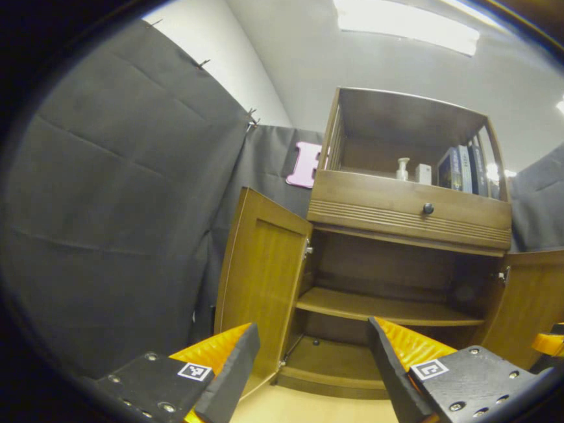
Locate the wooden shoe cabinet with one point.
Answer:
(376, 203)

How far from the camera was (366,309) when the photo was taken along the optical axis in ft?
1.598

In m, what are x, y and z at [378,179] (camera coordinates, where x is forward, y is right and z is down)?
(0.473, 0.238, -0.094)

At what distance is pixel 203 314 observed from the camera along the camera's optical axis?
931 mm

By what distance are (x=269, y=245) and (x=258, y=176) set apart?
88.7 centimetres

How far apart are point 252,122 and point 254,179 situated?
54.4cm

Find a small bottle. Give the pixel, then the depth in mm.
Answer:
(402, 169), 663 mm

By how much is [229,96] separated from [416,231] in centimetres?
130.8

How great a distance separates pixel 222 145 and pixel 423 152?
107.1cm

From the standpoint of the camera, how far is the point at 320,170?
20.87 inches

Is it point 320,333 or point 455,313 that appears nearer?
point 455,313

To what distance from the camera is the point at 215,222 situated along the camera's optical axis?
108.9cm

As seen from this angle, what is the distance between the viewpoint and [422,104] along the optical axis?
0.565 metres

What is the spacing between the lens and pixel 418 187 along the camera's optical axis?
43.3 cm

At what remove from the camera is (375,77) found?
1355 millimetres

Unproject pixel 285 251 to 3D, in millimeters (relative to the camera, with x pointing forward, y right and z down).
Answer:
(408, 5, 91)

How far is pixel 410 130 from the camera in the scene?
2.326 ft

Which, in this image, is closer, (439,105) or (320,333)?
(439,105)

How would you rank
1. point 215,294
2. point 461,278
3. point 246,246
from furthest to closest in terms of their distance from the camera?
1. point 215,294
2. point 461,278
3. point 246,246
